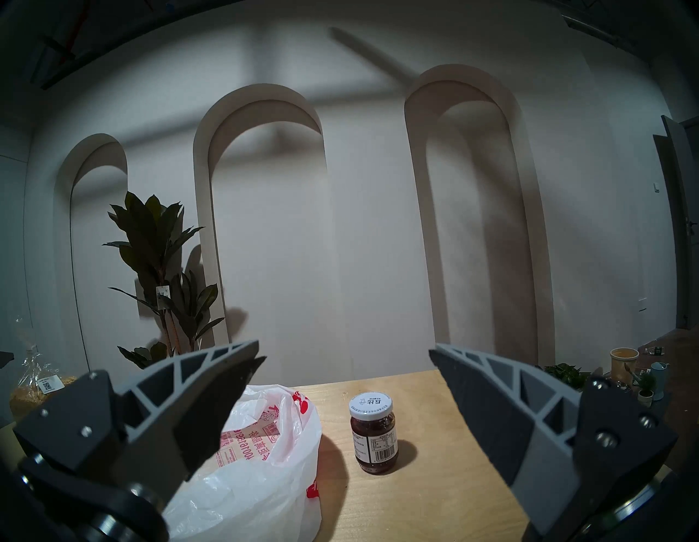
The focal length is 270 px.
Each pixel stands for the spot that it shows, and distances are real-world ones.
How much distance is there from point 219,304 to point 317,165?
3.606 ft

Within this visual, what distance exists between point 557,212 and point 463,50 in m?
1.23

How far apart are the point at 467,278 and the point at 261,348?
4.671 ft

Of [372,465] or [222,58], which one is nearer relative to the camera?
[372,465]

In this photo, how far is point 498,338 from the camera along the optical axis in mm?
1696

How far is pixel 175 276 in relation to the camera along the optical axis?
1.46 m

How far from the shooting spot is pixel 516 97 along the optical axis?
1507mm

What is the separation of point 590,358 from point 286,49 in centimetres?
284.5

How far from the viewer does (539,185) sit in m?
1.50

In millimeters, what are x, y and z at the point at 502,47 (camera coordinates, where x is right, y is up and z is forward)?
(1091, 1551, 1509)

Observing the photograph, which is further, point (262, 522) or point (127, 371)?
point (127, 371)

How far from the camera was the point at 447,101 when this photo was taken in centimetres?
170.2

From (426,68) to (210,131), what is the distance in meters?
1.45

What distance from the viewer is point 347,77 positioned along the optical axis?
150.8cm

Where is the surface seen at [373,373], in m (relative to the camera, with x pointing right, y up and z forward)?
(0.164, -0.600, 1.517)

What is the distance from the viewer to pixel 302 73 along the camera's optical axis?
1507 millimetres

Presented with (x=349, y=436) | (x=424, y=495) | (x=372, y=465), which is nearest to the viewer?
(x=424, y=495)

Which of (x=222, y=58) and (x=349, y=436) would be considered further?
(x=222, y=58)

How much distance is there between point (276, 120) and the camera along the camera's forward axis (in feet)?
5.57

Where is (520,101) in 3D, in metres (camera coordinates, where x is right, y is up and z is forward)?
(1.146, 1.105, 1.507)

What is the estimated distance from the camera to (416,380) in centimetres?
55.4

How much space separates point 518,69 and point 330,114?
4.432ft

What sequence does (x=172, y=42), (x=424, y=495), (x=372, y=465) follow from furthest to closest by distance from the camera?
(x=172, y=42)
(x=372, y=465)
(x=424, y=495)
